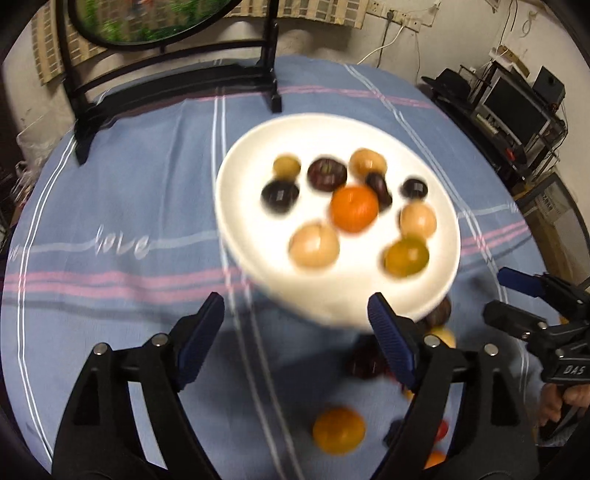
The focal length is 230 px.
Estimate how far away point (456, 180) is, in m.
0.285
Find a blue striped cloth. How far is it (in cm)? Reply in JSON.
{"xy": [129, 192], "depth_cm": 20.6}
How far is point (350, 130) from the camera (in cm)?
27.2
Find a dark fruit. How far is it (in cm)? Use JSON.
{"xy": [367, 360], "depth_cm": 14.4}
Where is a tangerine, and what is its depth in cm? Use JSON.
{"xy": [354, 209], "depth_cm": 18.8}
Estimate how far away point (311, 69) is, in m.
0.406
